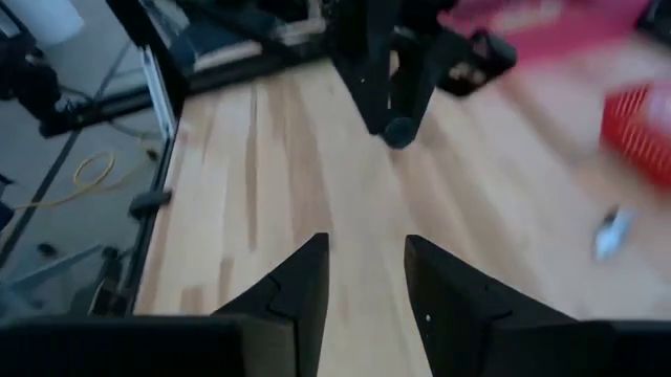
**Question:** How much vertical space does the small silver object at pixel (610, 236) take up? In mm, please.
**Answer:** 19

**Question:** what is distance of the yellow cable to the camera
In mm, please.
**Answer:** 1963

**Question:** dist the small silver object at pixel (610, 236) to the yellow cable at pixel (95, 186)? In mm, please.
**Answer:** 2337

